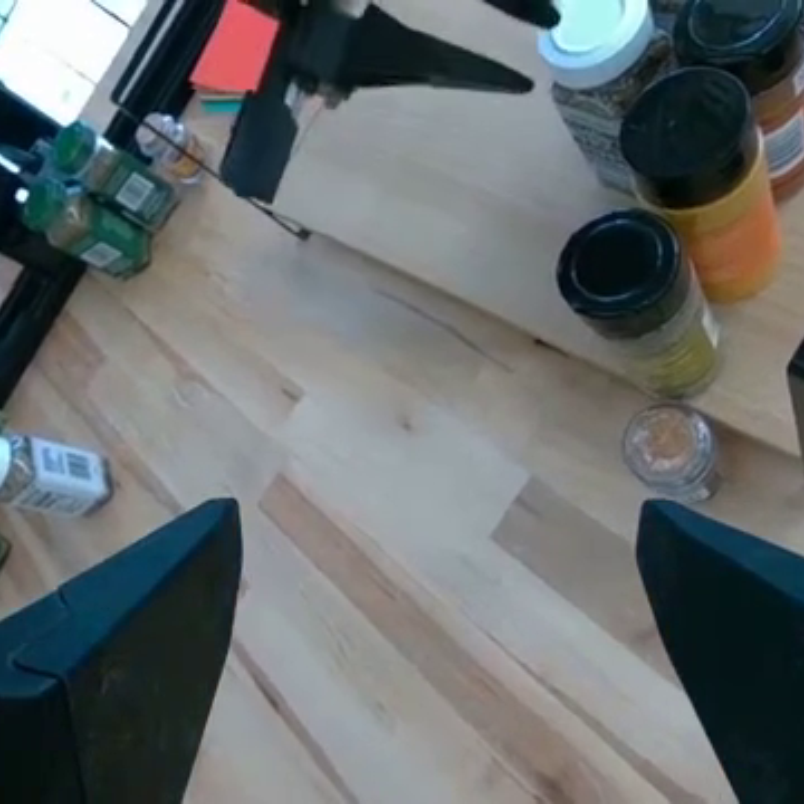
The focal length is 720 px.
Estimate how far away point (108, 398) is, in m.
0.653
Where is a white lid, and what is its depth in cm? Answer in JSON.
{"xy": [597, 43], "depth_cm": 29.0}
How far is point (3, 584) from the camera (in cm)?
65.9
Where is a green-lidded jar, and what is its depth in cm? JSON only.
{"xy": [90, 233], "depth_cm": 62.7}
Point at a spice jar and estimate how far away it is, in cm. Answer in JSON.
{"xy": [691, 148], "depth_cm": 25.2}
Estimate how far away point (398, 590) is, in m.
0.440
